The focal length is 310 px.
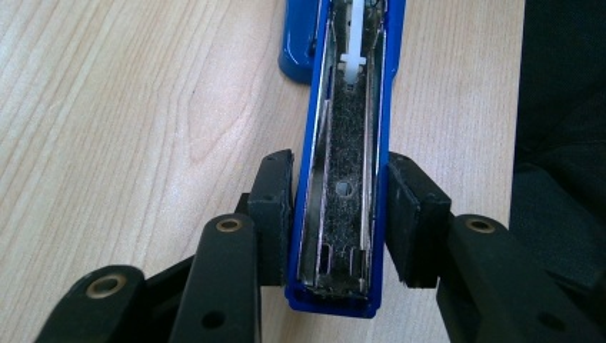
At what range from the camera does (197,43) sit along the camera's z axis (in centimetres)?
13.0

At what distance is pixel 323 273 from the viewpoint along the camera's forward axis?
7.3 centimetres

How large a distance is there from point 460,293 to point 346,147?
0.138 ft

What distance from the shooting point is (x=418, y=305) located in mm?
114

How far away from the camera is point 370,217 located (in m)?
0.08

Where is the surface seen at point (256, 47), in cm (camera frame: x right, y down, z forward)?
(-2.0, -5.3, 13.2)

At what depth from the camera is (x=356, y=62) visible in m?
0.09

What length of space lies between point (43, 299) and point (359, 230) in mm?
108

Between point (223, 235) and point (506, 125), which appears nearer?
point (223, 235)

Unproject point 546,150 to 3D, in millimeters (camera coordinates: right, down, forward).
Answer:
(183, -16, 231)

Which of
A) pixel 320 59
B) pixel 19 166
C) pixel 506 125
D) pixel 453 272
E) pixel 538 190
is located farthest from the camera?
pixel 538 190

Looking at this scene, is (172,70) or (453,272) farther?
(172,70)

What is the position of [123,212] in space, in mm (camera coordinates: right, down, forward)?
(-65, 15, 112)

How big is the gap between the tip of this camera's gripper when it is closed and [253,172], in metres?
0.03

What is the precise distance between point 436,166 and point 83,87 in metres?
0.14

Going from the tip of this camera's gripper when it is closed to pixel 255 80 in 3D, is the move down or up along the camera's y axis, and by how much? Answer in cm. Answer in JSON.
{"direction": "up", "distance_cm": 4.0}

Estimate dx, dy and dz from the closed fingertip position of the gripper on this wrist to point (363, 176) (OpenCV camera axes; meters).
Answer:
(0.006, -0.001, -0.031)

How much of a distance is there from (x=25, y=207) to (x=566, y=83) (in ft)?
1.04

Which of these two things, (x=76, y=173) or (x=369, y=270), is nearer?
(x=369, y=270)

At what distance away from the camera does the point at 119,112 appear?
12.0cm

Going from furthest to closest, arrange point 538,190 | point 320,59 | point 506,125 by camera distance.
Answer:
point 538,190, point 506,125, point 320,59

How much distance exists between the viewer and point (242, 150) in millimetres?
121

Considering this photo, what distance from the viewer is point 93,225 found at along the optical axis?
0.11 meters

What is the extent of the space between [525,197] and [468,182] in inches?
3.93

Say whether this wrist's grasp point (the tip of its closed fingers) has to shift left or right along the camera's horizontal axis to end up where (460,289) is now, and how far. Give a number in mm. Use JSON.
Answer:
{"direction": "right", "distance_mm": 22}

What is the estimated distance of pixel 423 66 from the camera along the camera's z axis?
13.9 cm

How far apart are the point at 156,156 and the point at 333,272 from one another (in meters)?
0.08
